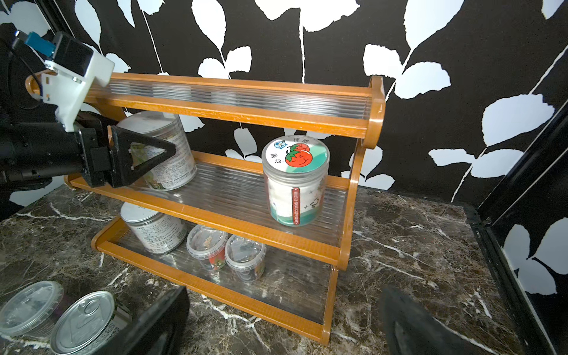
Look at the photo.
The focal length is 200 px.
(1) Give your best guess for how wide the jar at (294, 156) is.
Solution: 2.9 in.
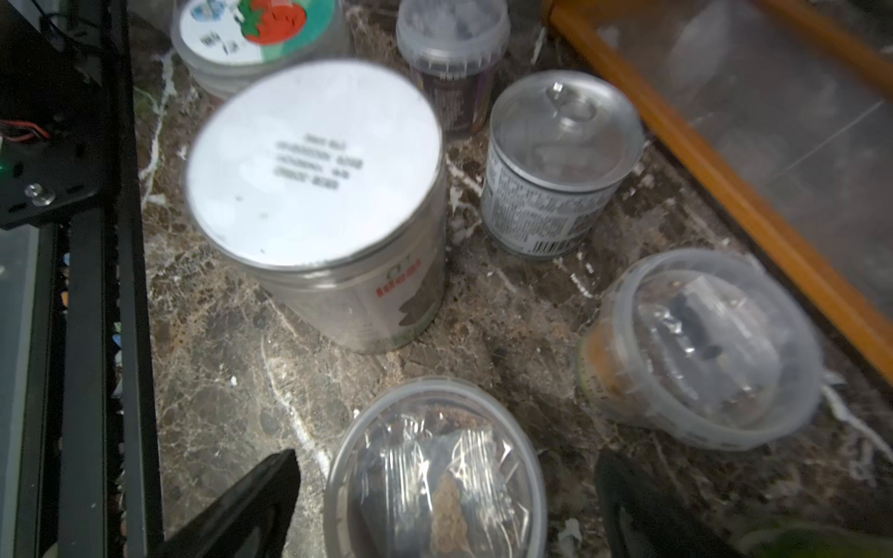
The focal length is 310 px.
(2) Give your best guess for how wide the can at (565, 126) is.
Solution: 2.7 in.
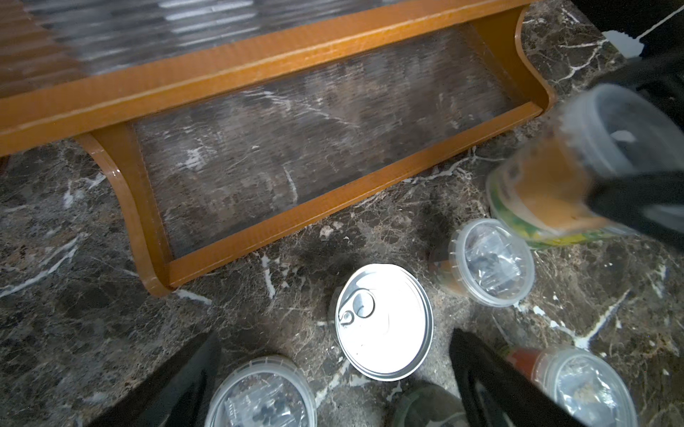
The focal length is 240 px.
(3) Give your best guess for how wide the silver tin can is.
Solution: 2.9 in.
